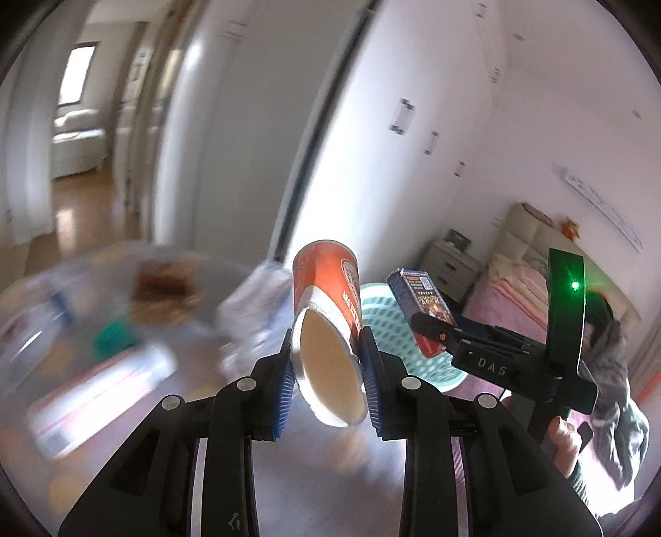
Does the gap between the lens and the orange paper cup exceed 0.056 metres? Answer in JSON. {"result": true}
